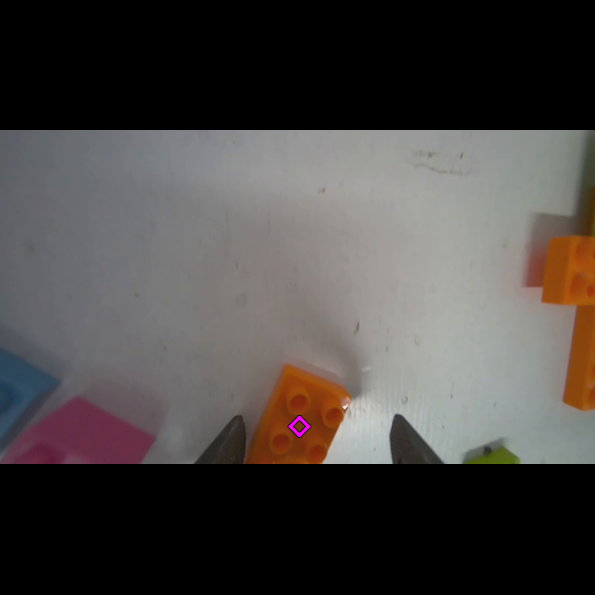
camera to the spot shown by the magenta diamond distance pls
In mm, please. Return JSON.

{"result_mm": 90}

